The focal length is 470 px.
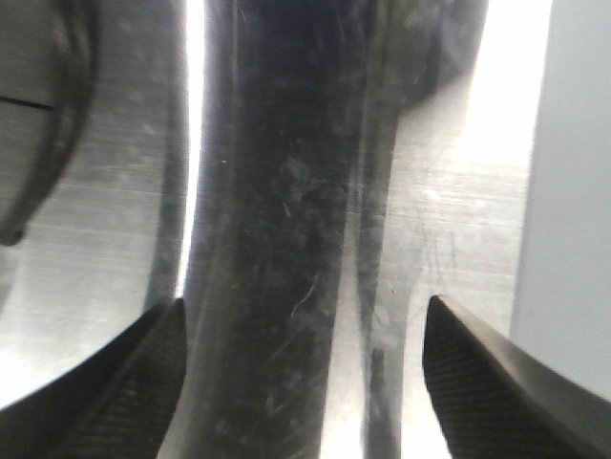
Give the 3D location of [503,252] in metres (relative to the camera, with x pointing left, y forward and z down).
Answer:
(-0.077, 0.183, 0.015)

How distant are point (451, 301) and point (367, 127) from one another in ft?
0.288

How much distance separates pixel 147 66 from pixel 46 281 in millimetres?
100

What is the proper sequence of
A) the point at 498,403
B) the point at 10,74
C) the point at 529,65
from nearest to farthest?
the point at 498,403, the point at 529,65, the point at 10,74

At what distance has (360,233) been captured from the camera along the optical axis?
0.184 m

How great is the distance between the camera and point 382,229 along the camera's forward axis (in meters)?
0.183

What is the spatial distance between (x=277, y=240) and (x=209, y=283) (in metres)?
0.033

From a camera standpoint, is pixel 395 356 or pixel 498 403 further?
pixel 395 356

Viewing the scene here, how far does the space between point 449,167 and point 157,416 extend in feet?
0.443

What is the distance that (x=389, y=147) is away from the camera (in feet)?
0.594

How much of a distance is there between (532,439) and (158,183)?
0.165 meters

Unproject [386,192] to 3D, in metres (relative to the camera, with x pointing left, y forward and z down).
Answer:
(-0.032, 0.182, -0.009)

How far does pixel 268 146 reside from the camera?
0.610 feet

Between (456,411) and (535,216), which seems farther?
(535,216)

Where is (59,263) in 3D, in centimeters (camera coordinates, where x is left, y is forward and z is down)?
(10.4, 20.1, 2.1)

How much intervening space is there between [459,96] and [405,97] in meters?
0.020

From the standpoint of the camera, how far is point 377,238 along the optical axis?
0.184m

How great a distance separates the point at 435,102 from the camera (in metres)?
0.180

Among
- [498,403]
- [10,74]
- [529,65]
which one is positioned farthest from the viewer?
[10,74]

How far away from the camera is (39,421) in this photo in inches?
2.58

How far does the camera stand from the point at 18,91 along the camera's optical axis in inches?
7.70

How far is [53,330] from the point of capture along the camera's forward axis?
20.3 cm

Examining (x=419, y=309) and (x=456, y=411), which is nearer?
(x=456, y=411)
